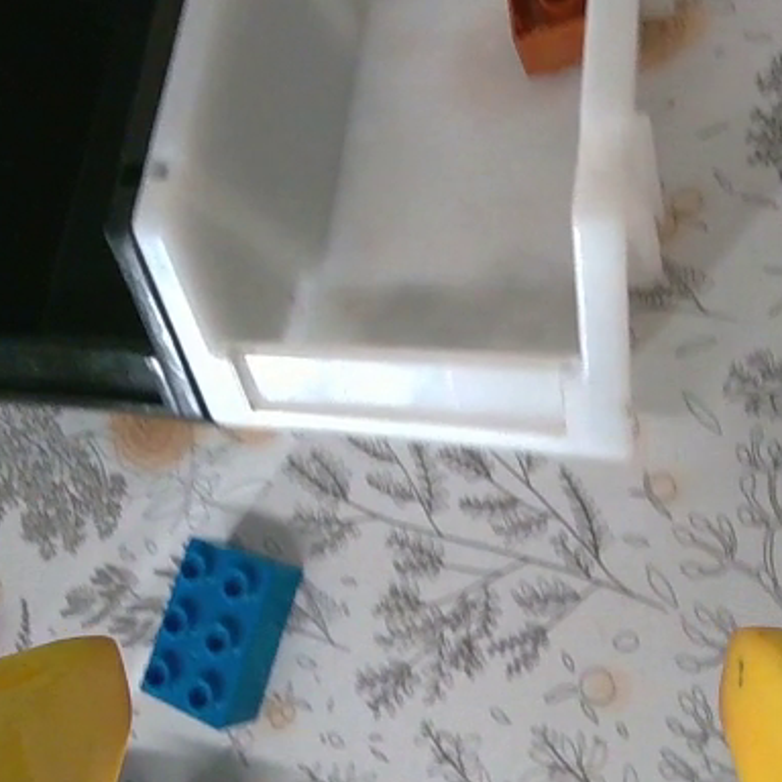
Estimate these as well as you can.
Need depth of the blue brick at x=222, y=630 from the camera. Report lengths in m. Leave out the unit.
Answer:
0.23
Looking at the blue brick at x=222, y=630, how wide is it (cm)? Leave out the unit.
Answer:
4
